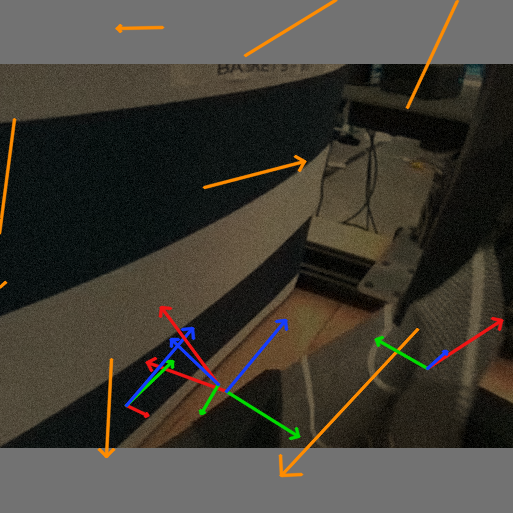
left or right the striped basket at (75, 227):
left
